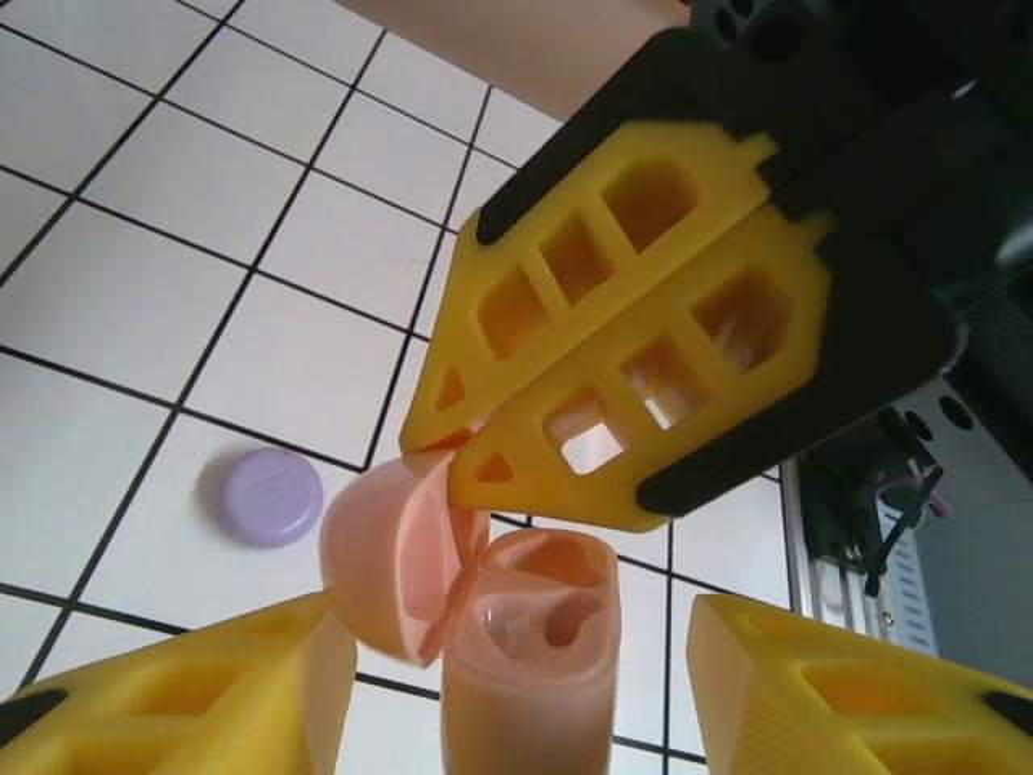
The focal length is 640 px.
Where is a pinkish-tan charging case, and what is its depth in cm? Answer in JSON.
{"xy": [518, 612], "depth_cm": 8.3}
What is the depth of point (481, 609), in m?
0.08
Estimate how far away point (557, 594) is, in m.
0.09
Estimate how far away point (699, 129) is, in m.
0.08
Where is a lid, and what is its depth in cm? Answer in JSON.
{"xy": [399, 552], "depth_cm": 7.1}
